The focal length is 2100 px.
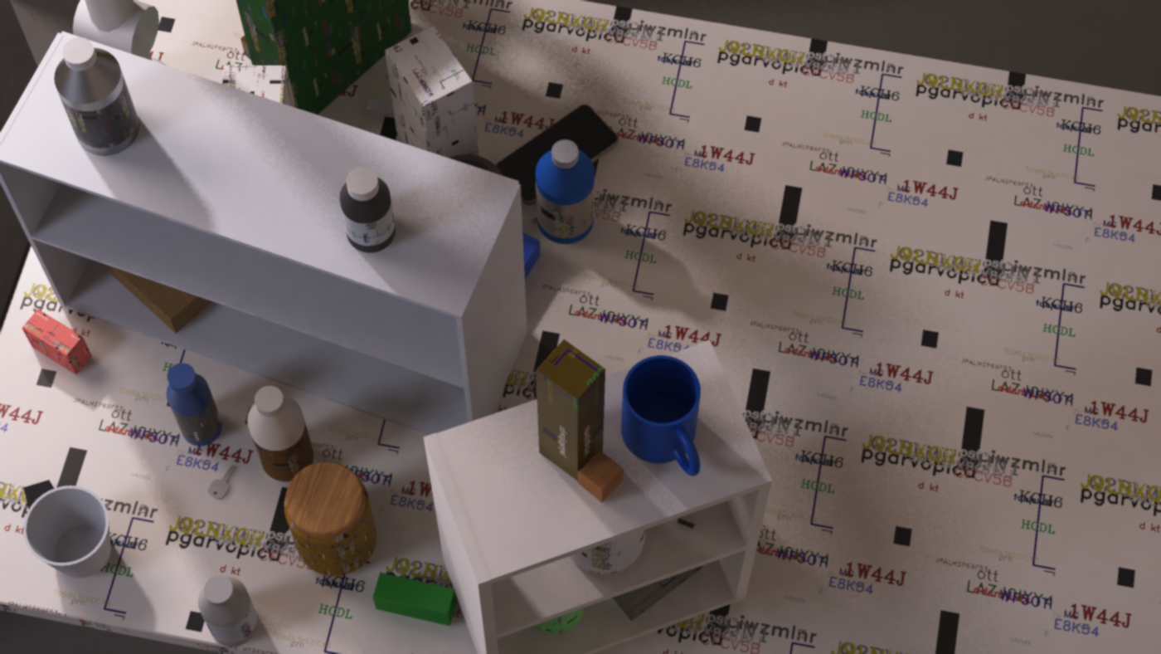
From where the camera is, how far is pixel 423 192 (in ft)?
6.96

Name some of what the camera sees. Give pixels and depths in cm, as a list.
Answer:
- block [415, 598]: 224.8 cm
- bottle [228, 611]: 219.0 cm

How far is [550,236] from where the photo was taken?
2480mm

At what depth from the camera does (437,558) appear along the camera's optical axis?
2314 millimetres

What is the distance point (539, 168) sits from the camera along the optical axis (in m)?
2.40

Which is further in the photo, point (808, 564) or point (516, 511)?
point (808, 564)

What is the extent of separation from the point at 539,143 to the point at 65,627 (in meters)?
0.99

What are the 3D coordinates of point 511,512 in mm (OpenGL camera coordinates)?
(-65, -173, -1968)

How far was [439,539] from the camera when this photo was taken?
7.621 ft

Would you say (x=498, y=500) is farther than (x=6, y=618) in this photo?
No

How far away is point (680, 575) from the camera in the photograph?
7.414ft

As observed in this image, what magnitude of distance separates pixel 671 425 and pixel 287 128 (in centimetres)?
54.0

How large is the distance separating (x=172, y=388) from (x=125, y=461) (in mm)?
153

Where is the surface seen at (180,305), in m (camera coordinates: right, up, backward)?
(-0.457, 0.025, -2.401)

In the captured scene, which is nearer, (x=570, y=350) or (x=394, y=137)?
(x=570, y=350)

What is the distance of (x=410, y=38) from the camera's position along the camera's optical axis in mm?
2398

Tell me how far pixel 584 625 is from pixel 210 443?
1.555 feet

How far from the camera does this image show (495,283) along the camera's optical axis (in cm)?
216.7
